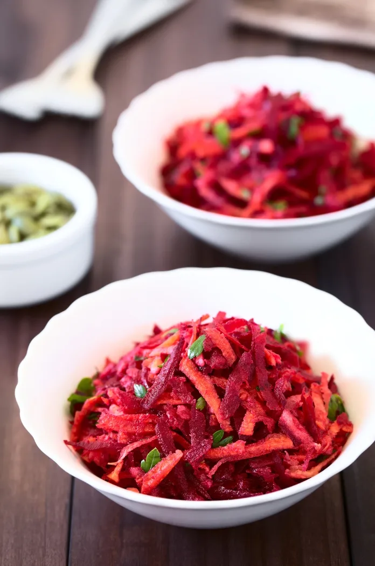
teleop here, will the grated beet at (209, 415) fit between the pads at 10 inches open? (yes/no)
Yes.
